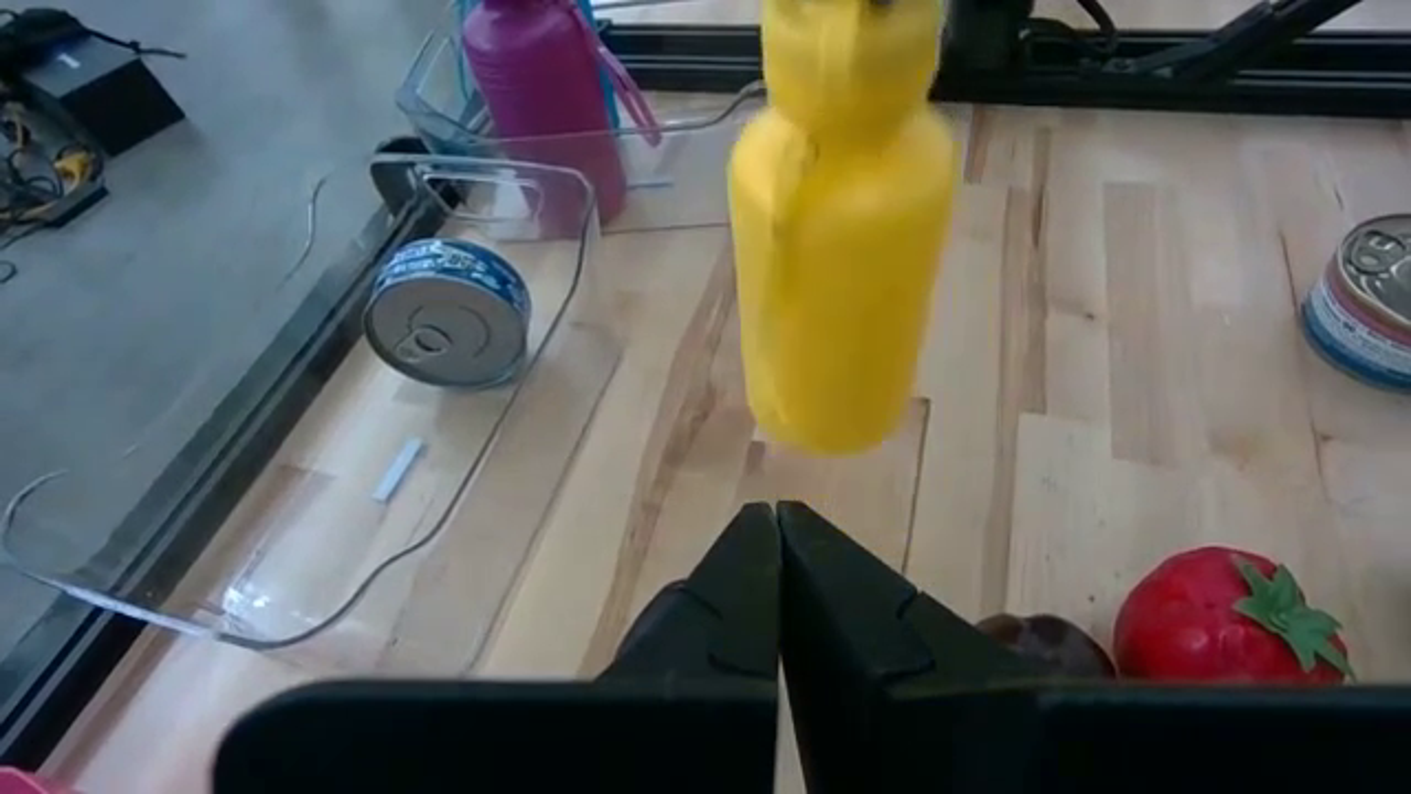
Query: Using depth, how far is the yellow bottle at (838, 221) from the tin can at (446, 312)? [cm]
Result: around 25.2 centimeters
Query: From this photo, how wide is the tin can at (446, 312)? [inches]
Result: around 3.4 inches
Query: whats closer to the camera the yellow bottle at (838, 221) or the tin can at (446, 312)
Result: the yellow bottle
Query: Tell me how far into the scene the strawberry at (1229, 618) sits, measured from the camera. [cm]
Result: around 23.6 centimeters
